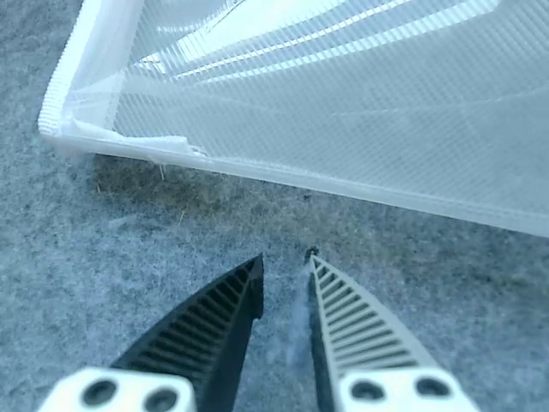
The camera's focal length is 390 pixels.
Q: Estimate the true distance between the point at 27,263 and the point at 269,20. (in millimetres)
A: around 152mm
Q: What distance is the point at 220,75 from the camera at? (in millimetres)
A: around 168mm
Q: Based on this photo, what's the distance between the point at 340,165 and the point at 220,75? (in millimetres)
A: around 65mm
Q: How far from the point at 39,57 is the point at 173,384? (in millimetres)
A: around 185mm
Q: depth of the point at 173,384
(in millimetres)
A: around 74mm
